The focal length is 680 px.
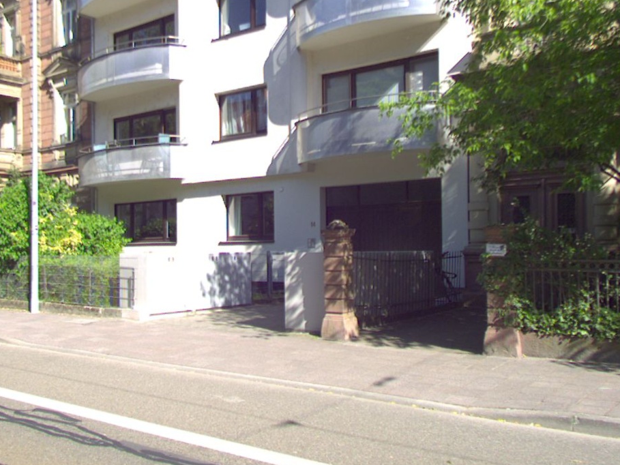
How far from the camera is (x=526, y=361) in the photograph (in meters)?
8.90

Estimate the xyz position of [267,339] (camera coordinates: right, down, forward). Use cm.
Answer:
(-70, 167, 1095)

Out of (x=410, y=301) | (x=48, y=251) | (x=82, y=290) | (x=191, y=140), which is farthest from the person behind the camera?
(x=191, y=140)

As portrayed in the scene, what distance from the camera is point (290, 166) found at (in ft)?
58.8

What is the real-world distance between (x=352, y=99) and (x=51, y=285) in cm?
863

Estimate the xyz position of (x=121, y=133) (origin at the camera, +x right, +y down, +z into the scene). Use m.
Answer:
(-6.72, -3.46, 23.61)

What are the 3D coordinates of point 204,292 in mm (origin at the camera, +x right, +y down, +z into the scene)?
(-2308, 1264, 14748)

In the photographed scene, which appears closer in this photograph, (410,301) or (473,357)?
(473,357)

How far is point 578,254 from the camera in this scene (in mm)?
10419

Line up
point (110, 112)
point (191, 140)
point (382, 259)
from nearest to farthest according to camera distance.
1. point (382, 259)
2. point (191, 140)
3. point (110, 112)

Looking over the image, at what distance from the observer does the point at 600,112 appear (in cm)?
872

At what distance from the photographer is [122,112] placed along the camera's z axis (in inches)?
864

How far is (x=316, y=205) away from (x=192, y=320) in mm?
5484

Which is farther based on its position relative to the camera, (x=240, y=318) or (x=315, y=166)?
(x=315, y=166)

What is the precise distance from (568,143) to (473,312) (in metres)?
5.58

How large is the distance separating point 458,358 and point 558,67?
3.62m

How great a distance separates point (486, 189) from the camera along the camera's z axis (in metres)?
15.4

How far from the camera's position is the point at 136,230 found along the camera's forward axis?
22.9 m

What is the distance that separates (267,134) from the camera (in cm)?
1835

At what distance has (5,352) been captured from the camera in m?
10.0

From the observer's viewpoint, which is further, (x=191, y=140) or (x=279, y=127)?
(x=191, y=140)

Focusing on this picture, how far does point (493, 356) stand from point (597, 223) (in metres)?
6.12

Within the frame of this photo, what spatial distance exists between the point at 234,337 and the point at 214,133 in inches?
374
